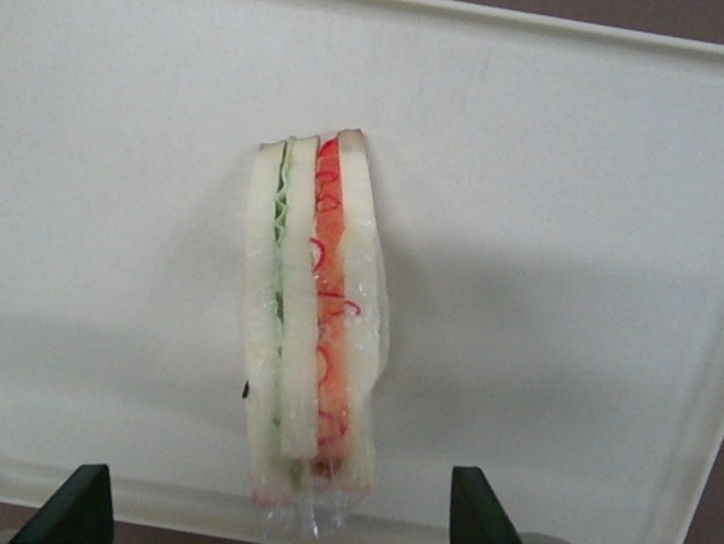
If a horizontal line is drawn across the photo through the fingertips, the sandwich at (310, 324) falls above it.
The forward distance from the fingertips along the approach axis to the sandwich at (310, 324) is 0.049 metres.
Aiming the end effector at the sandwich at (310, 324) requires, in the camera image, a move up.
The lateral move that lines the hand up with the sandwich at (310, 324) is 0.006 metres to the right.
